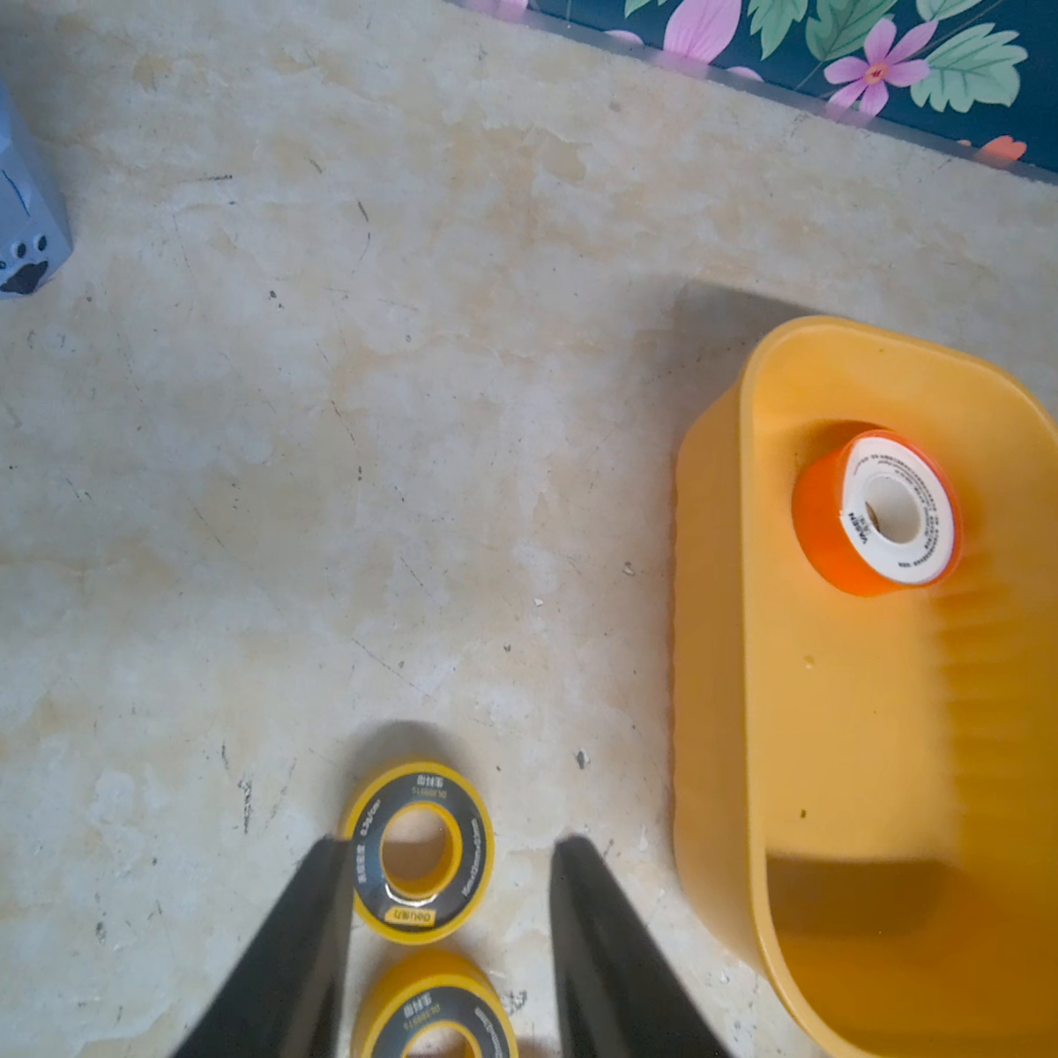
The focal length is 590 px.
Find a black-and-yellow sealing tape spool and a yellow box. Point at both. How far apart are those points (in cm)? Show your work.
Black-and-yellow sealing tape spool: at (432, 994), depth ≈ 19.6 cm
Yellow box: at (914, 857), depth ≈ 25.6 cm
Offset in the image plane ≈ 20.7 cm
Depth offset = 25.6 − 19.6 = 6.0 cm
Distance = √(offset in the image plane² + depth offset²) = √(20.7² + 6.0²) = 21.6 cm
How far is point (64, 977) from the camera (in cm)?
18.9
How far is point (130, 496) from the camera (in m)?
0.23
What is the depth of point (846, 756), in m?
0.26
